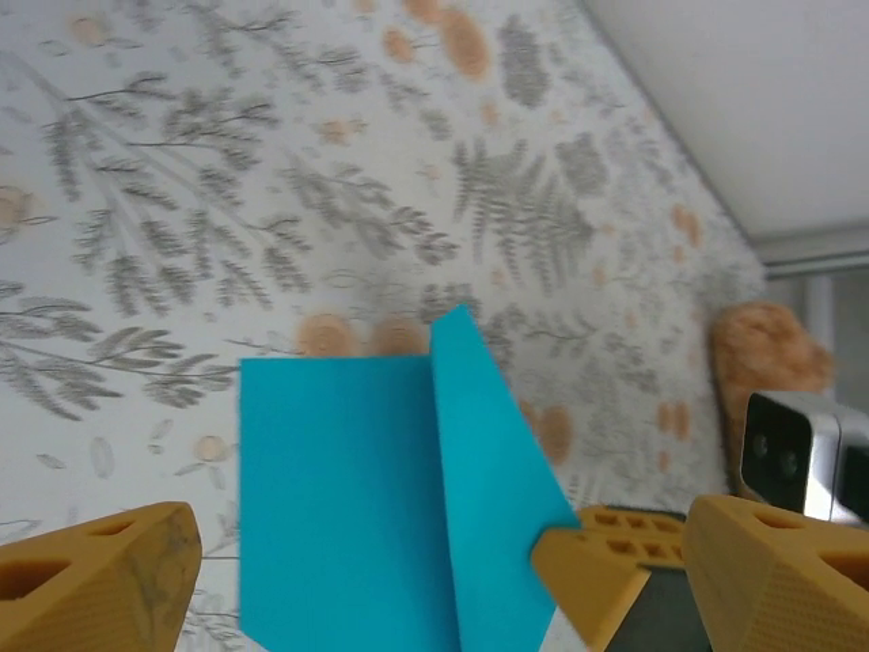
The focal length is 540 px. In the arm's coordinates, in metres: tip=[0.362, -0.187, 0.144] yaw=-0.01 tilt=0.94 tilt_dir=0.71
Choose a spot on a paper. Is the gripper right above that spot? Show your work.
Paper: at (399, 489)
Where the gripper would land: (169, 462)
Gap right in the image ~ 0.087 m
Gap up in the image ~ -0.018 m
Image right, in the arm's axes = (cos(yaw), sin(yaw)) = (cos(-0.01), sin(-0.01)) = (1.000, -0.010)
Image up, in the arm's axes = (-sin(yaw), cos(yaw)) = (0.010, 1.000)
Move = gap right * image right + gap up * image up = 0.087 * (1.000, -0.010) + (-0.018) * (0.010, 1.000) = (0.087, -0.019) m
Target = tip + move = (0.362, -0.187) + (0.087, -0.019) = (0.449, -0.206) m
Distance to move = sqrt(0.087**2 + (-0.019)**2) = 0.089 m
Lined up (within 0.02 m)? 0.089 >= 0.02, so no
